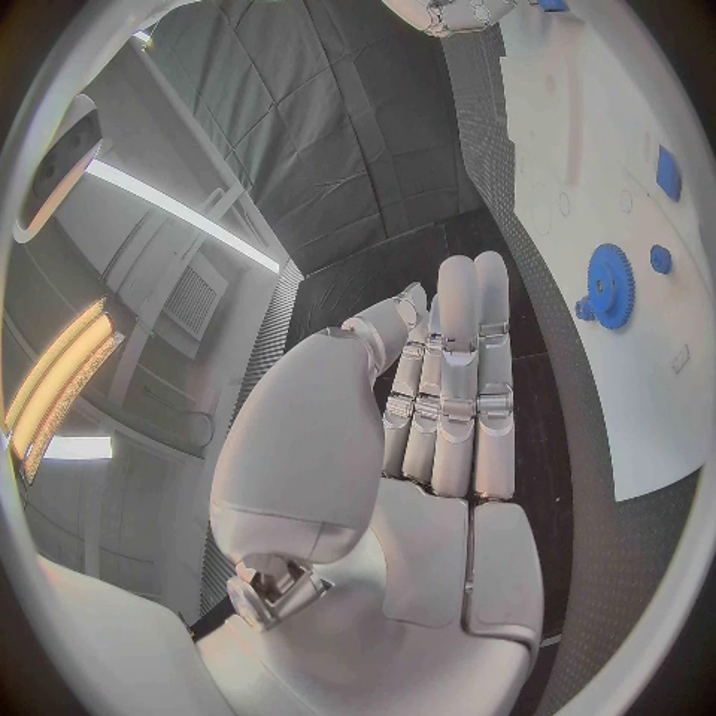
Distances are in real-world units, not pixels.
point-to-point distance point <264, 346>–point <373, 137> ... 1258 millimetres
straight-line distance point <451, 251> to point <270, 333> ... 1261 millimetres
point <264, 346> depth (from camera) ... 1376 millimetres
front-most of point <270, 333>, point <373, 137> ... point <373, 137>
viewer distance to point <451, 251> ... 894 millimetres
